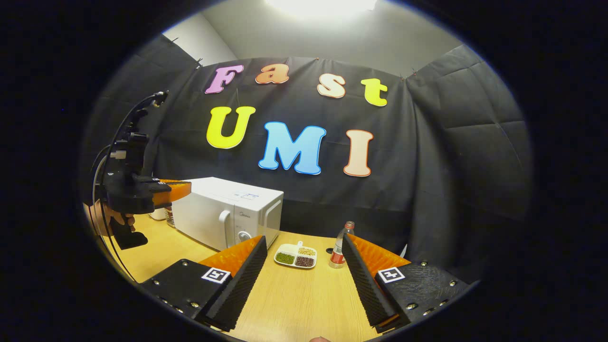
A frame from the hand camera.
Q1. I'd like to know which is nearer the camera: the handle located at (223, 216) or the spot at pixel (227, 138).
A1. The handle located at (223, 216)

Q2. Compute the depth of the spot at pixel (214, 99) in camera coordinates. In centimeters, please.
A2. ~83.6 centimeters

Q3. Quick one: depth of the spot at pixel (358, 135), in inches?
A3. ~30.9 inches

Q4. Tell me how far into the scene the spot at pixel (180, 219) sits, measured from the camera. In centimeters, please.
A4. ~43.0 centimeters

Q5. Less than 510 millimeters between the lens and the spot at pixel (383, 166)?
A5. No

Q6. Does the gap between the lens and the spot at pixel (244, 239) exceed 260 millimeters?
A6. Yes

